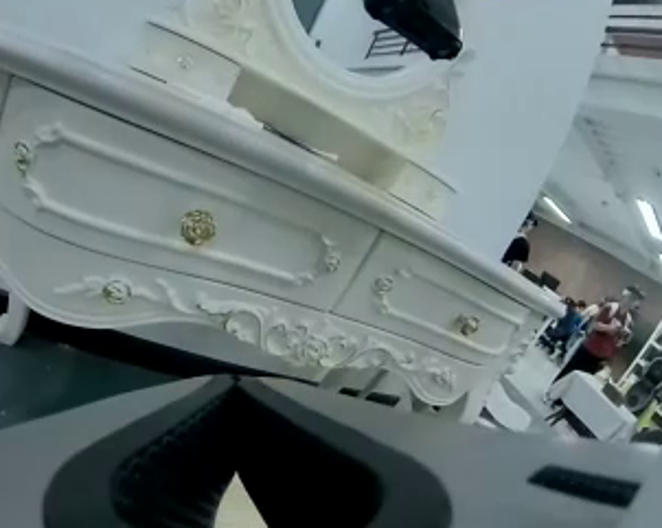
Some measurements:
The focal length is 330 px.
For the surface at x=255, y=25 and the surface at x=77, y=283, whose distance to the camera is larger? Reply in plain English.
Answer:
My answer is the surface at x=255, y=25.
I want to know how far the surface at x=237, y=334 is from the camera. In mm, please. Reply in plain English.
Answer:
Close to 367mm.
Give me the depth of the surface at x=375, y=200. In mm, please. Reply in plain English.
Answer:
About 336mm.
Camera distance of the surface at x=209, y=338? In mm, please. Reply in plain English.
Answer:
The depth is 894mm.
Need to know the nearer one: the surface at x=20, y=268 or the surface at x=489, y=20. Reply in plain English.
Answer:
The surface at x=20, y=268 is the nearer one.
